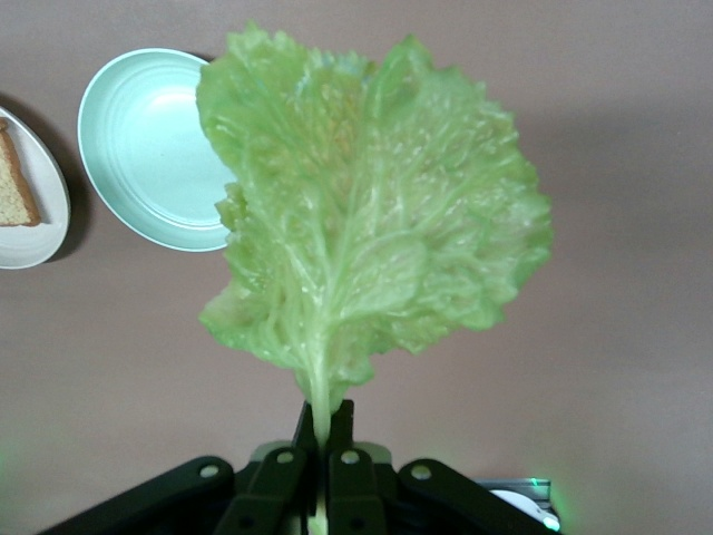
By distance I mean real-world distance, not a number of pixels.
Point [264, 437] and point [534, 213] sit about 0.596 m from each other.
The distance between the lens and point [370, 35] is 0.383 m.
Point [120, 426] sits 0.644 m from the camera.
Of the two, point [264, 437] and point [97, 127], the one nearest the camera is point [97, 127].
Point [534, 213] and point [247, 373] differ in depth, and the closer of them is point [534, 213].
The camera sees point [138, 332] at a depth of 0.562 m.
